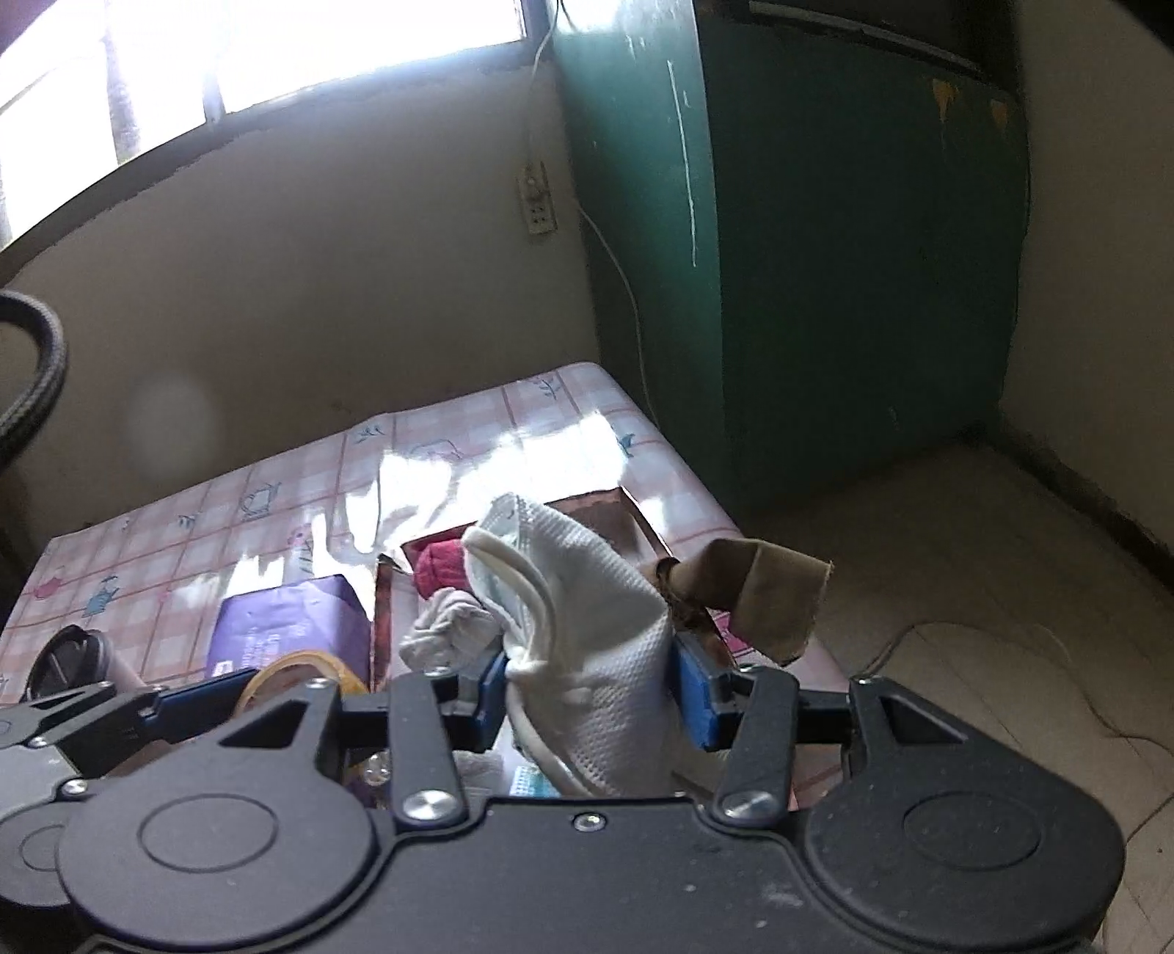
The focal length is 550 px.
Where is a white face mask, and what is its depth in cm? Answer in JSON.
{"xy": [588, 630], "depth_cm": 12.2}
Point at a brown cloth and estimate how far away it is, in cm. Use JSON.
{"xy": [772, 588], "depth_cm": 24.7}
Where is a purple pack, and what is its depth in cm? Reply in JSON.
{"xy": [312, 614], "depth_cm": 27.9}
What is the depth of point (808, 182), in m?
0.581
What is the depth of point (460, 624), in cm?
30.2
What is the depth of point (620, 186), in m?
0.805
